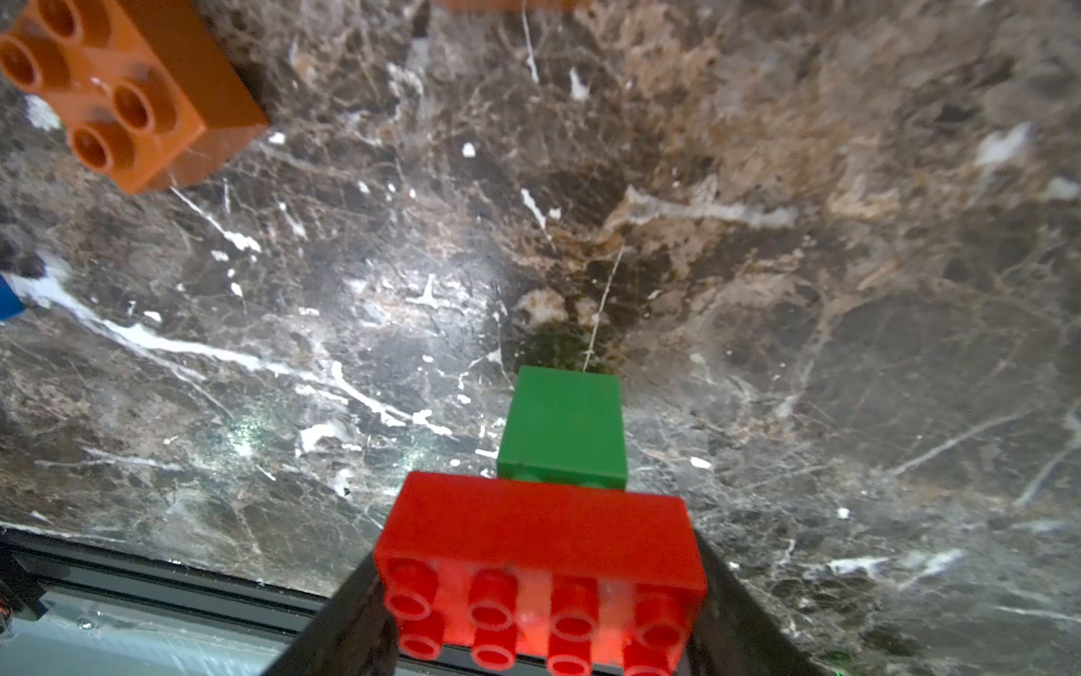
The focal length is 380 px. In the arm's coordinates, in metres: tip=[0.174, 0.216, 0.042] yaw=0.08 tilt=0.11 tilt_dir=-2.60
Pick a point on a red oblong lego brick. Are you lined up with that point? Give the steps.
Red oblong lego brick: pixel (537, 526)
Where the gripper would land: (542, 551)
Gap right in the image ≈ 0.000 m
Gap up in the image ≈ 0.022 m
Image right, in the arm's axes = (cos(yaw), sin(yaw)) = (cos(0.08), sin(0.08)) = (0.997, 0.080)
Image up, in the arm's axes = (-sin(yaw), cos(yaw)) = (-0.080, 0.997)
Move = gap right · image right + gap up · image up = 0.000 · (0.997, 0.080) + 0.022 · (-0.080, 0.997) = (-0.002, 0.022) m
New position = tip + move = (0.174, 0.216) + (-0.002, 0.022) = (0.172, 0.238) m
Distance to move = √((-0.002)² + 0.022²) = 0.022 m
Lined up (within 0.02 m)? 0.022 ≥ 0.02, so no
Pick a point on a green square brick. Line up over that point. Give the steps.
Green square brick: pixel (564, 427)
Where the gripper would land: (542, 551)
Gap right in the image ≈ 0.004 m
Gap up in the image ≈ 0.023 m
Image right, in the arm's axes = (cos(yaw), sin(yaw)) = (cos(0.08), sin(0.08)) = (0.997, 0.080)
Image up, in the arm's axes = (-sin(yaw), cos(yaw)) = (-0.080, 0.997)
Move = gap right · image right + gap up · image up = 0.004 · (0.997, 0.080) + 0.023 · (-0.080, 0.997) = (0.002, 0.023) m
New position = tip + move = (0.174, 0.216) + (0.002, 0.023) = (0.176, 0.239) m
Distance to move = √(0.002² + 0.023²) = 0.023 m
Lined up to begin with (within 0.02 m)? 0.023 ≥ 0.02, so no
